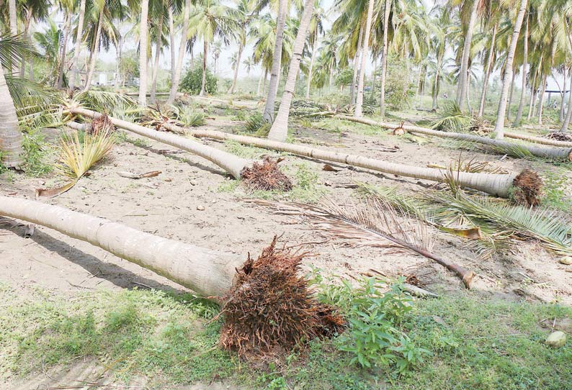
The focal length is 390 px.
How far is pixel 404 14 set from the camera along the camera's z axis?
832 inches

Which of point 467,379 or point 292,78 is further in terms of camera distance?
point 292,78

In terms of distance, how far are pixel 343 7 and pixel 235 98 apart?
1344 cm

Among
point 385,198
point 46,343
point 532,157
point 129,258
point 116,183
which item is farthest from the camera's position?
point 532,157

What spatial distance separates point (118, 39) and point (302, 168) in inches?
1269

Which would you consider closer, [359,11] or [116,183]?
[116,183]

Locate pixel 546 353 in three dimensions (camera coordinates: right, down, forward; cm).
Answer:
(163, 99, 245)

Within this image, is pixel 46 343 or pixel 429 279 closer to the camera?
pixel 46 343

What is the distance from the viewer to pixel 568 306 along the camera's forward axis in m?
3.27

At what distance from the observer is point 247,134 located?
11000 millimetres

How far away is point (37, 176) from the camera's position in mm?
6438

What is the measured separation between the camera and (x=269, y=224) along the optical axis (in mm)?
4914

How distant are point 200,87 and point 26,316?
3110cm

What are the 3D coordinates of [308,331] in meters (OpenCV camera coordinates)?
(0.15, 0.92, 2.64)

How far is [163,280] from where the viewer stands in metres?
3.65

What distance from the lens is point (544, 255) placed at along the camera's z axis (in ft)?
13.8

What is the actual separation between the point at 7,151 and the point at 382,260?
6078 millimetres

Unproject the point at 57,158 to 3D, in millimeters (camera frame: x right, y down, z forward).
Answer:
(-4330, -689, 7410)

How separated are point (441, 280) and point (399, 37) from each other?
69.2ft

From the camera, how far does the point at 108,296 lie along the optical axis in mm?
3254

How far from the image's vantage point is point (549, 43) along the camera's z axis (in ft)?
75.5

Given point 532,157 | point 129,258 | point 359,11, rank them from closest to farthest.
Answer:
point 129,258, point 532,157, point 359,11

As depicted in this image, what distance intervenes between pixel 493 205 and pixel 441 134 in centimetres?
716
